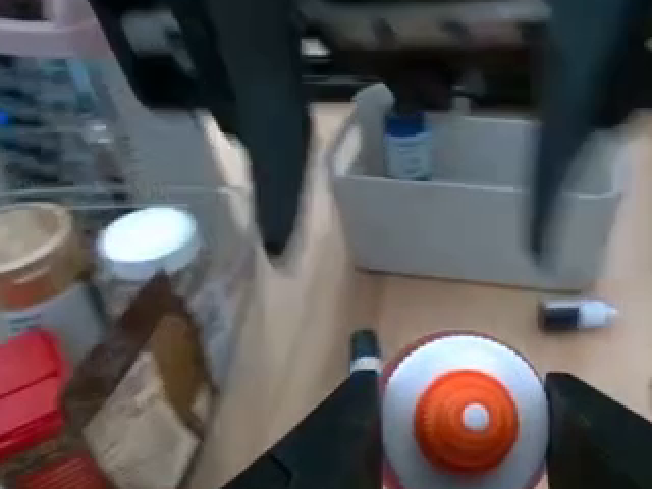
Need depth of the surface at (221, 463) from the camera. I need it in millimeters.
Its depth is about 352 mm.
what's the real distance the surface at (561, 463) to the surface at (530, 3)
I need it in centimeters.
Looks like 12.3 cm.
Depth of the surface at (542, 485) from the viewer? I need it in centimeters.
Close to 31.5 cm.
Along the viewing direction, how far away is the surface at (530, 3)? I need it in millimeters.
Roughly 166 mm.
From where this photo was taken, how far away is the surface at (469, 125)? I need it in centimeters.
Maybe 48.8 cm.
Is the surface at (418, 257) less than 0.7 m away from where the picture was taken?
yes
